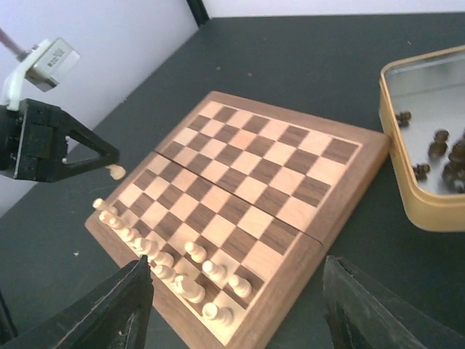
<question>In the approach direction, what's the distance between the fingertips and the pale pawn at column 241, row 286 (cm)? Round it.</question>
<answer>Approximately 11 cm</answer>
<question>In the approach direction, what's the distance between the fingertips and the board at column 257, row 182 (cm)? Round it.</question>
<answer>Approximately 22 cm</answer>
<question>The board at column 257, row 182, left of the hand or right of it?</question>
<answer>Right</answer>
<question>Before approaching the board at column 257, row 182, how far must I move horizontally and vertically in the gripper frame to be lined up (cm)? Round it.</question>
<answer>3 cm to the right, then 8 cm down</answer>
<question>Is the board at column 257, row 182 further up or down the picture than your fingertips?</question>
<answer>Up</answer>
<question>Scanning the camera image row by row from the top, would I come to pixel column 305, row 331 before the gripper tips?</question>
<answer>No</answer>
